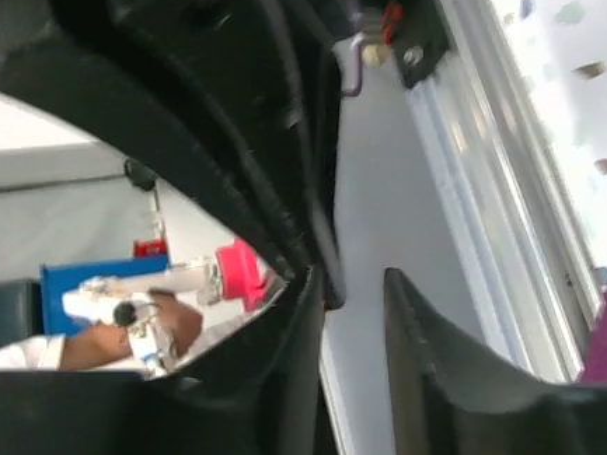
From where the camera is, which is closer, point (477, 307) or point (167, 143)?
point (167, 143)

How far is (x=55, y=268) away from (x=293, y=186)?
232.8 centimetres

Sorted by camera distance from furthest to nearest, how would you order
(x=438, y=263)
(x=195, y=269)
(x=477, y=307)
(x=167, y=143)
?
(x=195, y=269) > (x=438, y=263) > (x=477, y=307) > (x=167, y=143)

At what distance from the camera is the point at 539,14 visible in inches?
12.06

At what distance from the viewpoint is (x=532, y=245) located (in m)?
0.342

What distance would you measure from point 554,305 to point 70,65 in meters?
0.313

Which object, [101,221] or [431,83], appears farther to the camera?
[101,221]

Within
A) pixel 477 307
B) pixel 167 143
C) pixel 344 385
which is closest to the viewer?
pixel 167 143

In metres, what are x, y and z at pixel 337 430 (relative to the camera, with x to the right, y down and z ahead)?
(0.052, 0.307, 0.840)

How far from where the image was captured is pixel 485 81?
364mm

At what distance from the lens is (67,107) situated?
0.110 meters

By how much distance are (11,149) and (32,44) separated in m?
2.648

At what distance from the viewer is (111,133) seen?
4.71 inches

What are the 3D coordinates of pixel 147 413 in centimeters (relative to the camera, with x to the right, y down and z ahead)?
(-1.2, 1.4, 4.3)

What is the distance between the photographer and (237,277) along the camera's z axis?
1.104 meters

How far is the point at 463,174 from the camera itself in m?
0.407

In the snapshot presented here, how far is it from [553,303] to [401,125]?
0.729 ft

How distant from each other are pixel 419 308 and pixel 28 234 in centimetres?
272.4

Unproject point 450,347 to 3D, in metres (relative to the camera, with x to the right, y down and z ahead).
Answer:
(0.024, 0.020, 0.089)

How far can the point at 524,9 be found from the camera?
1.038ft

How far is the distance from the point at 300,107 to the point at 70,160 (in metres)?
2.678

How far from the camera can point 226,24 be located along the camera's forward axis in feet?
0.334

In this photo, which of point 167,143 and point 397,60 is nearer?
point 167,143
